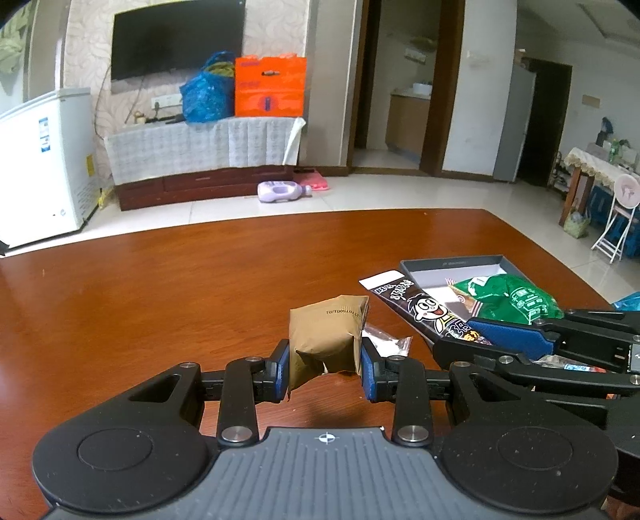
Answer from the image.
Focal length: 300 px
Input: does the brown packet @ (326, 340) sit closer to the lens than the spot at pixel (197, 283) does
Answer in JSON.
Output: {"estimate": true}
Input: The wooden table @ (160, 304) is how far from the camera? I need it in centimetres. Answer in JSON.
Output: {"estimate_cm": 34.0}
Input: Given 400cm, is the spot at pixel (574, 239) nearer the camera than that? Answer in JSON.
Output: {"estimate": true}
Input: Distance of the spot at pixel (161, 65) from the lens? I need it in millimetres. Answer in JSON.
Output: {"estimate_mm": 1532}
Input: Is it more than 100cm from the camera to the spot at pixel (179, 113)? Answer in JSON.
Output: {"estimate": true}
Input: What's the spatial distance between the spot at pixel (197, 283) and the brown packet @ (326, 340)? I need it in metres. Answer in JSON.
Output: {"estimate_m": 0.296}
